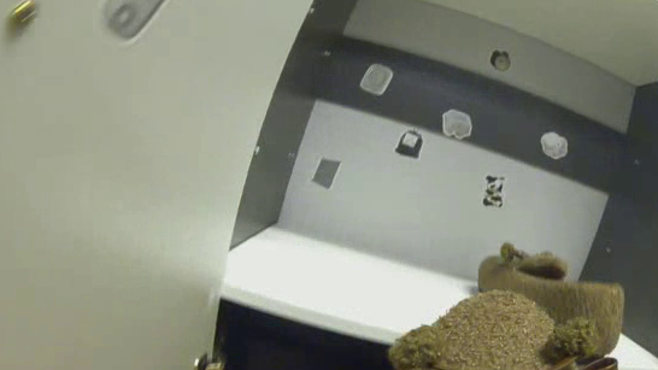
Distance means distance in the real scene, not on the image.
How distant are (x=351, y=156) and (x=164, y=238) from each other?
1.324 ft

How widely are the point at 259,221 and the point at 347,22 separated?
0.364 m

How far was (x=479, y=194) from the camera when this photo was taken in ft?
1.829

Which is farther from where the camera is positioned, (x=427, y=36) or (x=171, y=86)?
(x=427, y=36)

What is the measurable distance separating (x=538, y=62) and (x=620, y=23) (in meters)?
0.171

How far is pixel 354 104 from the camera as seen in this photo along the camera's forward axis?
1.871ft

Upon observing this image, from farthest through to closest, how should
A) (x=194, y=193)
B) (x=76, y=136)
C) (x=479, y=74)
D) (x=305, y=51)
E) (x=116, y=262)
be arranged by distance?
(x=479, y=74)
(x=305, y=51)
(x=194, y=193)
(x=116, y=262)
(x=76, y=136)

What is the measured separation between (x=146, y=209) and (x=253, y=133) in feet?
0.442

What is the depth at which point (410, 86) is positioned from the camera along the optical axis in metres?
0.558

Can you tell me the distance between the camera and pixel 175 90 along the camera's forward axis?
6.61 inches

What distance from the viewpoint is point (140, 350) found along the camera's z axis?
188mm

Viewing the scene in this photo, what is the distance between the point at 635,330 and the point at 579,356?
0.413m

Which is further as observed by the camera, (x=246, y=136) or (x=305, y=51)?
(x=305, y=51)

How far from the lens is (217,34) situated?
0.183m

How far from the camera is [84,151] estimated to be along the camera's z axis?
0.120m

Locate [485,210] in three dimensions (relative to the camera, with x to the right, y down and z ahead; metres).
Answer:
(0.240, 0.042, 0.558)

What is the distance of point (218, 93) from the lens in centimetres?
21.3

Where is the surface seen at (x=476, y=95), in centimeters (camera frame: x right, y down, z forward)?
(21.9, -16.1, 54.6)

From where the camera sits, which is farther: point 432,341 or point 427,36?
point 427,36

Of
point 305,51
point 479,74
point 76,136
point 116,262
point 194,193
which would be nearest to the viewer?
point 76,136

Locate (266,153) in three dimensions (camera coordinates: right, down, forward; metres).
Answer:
(-0.068, -0.039, 0.416)

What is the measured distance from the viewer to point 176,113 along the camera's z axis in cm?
17.7

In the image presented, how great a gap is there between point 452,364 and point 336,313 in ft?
0.668
